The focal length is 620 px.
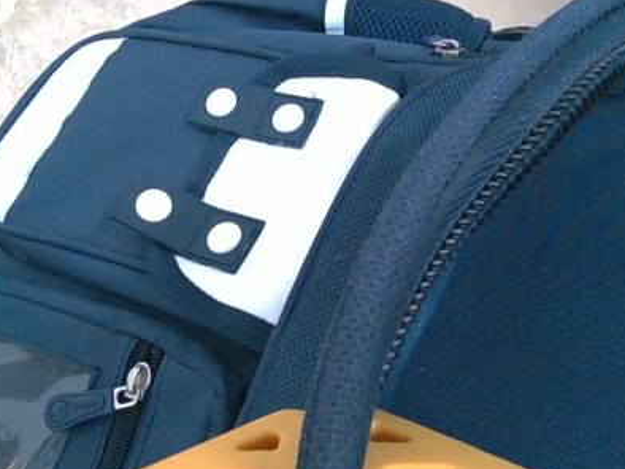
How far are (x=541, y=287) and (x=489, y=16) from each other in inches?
10.67

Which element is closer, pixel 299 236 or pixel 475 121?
pixel 475 121

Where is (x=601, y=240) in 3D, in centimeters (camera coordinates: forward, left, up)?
(18.0, -8.5, -0.2)

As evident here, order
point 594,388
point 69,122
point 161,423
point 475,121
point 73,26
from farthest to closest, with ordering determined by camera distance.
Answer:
point 73,26
point 69,122
point 161,423
point 594,388
point 475,121

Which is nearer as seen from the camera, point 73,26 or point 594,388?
point 594,388

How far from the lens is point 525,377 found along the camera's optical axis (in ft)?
0.563

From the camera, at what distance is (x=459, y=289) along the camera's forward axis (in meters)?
0.189

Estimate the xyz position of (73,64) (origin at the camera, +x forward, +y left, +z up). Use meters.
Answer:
(0.313, 0.123, 0.088)

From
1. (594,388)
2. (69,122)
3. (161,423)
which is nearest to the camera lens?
(594,388)

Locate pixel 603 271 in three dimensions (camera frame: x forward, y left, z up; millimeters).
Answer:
(176, -83, -11)

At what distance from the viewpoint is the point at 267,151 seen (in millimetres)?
260

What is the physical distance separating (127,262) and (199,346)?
0.153 ft

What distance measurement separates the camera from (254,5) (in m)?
0.331

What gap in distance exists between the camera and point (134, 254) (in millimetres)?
253

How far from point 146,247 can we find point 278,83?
9.2 cm

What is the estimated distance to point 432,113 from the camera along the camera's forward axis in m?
0.240

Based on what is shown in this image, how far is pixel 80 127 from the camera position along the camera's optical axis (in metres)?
0.290

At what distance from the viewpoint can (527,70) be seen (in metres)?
0.077

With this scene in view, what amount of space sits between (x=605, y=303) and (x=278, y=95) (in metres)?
0.159

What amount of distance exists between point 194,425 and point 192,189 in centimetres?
9.5

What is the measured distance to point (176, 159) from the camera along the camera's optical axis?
27.0 cm

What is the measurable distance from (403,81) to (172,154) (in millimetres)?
105

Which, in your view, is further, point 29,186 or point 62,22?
point 62,22
